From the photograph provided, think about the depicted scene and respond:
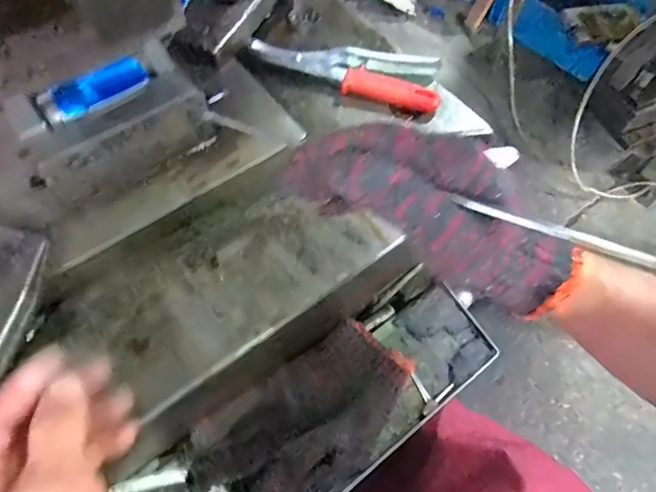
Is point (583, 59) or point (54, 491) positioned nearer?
point (54, 491)

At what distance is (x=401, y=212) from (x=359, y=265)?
130 millimetres

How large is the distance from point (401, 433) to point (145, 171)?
1.101ft

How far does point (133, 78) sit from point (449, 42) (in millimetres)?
1514

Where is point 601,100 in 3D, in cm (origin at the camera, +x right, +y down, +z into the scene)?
(89.8, -47.7, 156.8)

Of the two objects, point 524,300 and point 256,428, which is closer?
point 524,300

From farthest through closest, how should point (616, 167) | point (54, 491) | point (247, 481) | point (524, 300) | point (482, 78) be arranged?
point (482, 78) > point (616, 167) > point (247, 481) > point (524, 300) > point (54, 491)

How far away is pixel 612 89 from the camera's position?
1.55m

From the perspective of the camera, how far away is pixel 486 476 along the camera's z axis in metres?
0.50

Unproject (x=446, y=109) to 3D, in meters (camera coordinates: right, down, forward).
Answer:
(0.112, -0.129, 0.452)

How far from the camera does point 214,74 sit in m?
0.41

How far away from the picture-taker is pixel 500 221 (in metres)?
0.24

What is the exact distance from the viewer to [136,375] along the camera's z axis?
1.053 ft

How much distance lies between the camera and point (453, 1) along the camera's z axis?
5.806 feet

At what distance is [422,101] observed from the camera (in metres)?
0.44

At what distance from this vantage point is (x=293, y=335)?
435mm

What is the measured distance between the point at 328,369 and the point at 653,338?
0.835 ft

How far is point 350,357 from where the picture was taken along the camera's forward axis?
17.40 inches

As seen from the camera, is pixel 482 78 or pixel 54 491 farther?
pixel 482 78

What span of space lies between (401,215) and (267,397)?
25.4 cm

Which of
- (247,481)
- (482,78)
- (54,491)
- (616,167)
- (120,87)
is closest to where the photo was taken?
(54,491)

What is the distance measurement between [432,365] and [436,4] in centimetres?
169.1

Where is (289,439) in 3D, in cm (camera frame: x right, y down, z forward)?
(-3.4, 17.2, 42.4)
